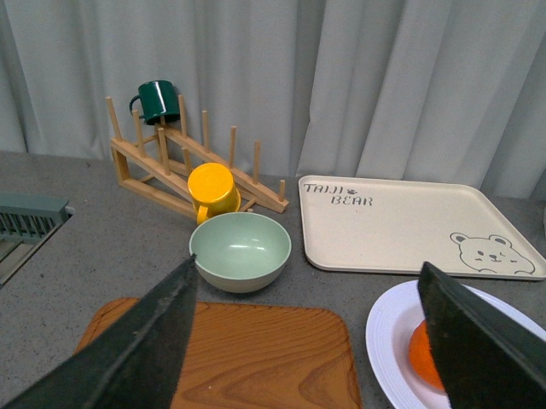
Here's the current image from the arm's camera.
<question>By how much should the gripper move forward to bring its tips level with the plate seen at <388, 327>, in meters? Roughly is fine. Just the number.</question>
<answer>0.20</answer>
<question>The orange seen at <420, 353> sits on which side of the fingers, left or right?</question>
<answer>right</answer>
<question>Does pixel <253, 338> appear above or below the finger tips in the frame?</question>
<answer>Below.</answer>
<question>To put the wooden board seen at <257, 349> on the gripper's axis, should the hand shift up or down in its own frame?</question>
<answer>down</answer>
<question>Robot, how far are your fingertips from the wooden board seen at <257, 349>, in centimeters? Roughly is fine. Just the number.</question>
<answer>31</answer>
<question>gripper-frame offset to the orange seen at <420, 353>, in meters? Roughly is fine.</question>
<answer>right by 0.14, down by 0.24 and forward by 0.15</answer>
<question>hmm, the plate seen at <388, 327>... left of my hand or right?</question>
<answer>right</answer>
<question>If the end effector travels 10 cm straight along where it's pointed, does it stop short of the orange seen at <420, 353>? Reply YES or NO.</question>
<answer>YES.</answer>
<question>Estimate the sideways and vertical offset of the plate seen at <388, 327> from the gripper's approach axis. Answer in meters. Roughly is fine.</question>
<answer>right by 0.13 and down by 0.25</answer>
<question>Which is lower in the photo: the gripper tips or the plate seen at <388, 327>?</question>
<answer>The plate seen at <388, 327>.</answer>
